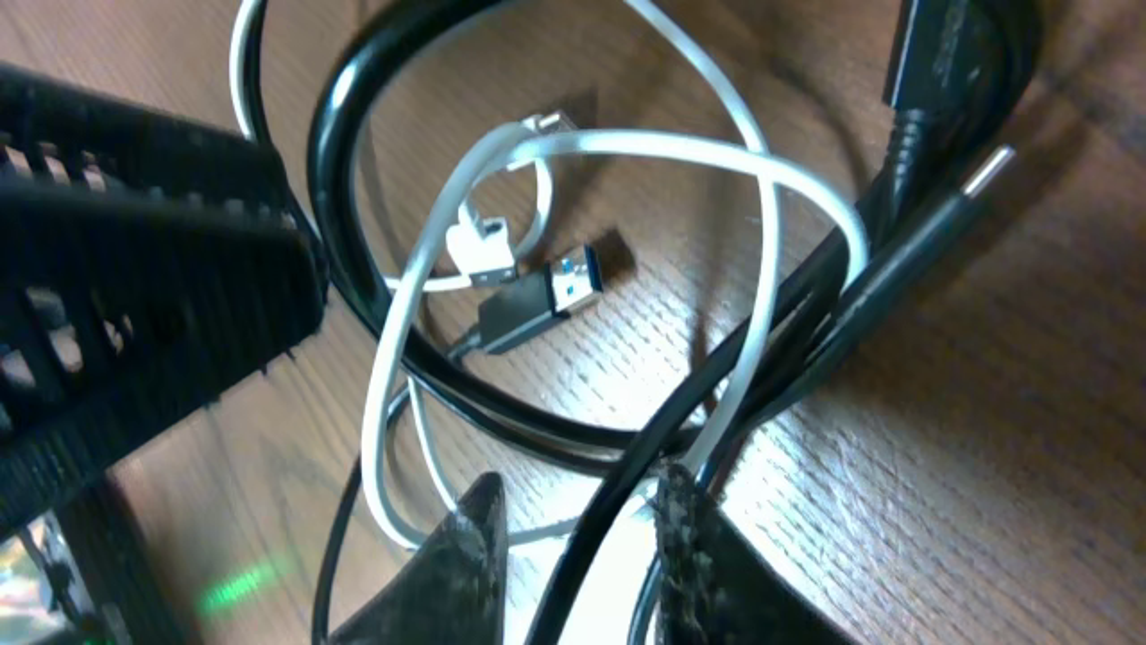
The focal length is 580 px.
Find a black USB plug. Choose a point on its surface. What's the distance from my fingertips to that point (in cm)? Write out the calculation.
Where the fingertips would meet: at (566, 533), depth ≈ 9.5 cm
Black USB plug: at (534, 303), depth ≈ 14.2 cm
Ahead = object depth - fingertip depth = 14.2 - 9.5 = 4.7 cm
Right of the fingertips ≈ -0.8 cm
Down from the fingertips ≈ -3.9 cm
Distance = √(ahead² + right² + down²) = √(4.7² + (-0.8)² + (-3.9)²) = 6.2 cm
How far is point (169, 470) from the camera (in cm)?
30.2
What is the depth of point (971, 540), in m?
0.10
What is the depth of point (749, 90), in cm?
11.4
